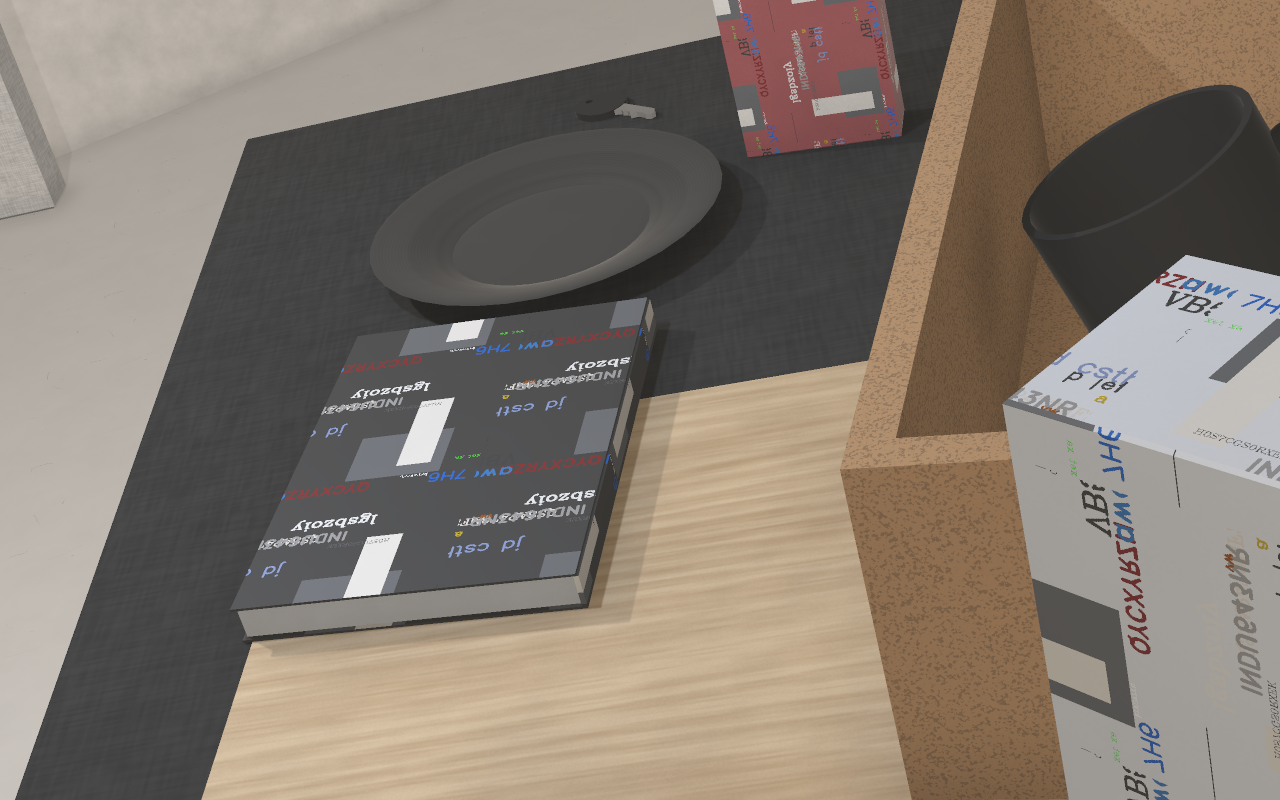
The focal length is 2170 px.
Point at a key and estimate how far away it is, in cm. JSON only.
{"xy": [609, 107], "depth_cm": 112.1}
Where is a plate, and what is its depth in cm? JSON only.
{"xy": [545, 217], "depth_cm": 102.6}
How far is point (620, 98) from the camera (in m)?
1.127
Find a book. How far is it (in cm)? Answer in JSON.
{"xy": [456, 476], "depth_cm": 82.4}
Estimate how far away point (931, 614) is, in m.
0.600
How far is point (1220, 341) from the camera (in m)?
0.390
